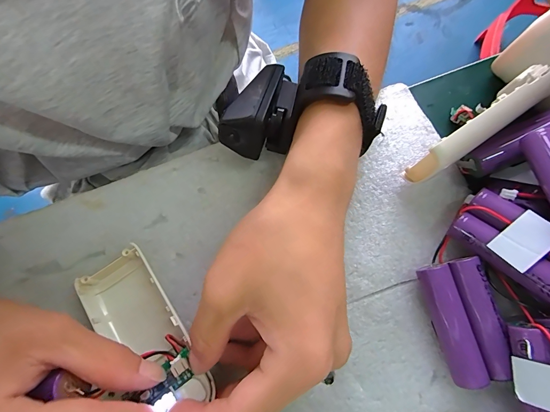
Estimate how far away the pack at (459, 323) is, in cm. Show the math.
Edge pixels: (445, 262), (487, 386)
True size ≈ 7.5 cm
Size in the image = √((487 - 445)² + (386 - 262)²) = 131 px
Focal length ≈ 300 px
Distance = focal length × true size / size in the image = 300 × 7.5 / 131 = 17.2 cm
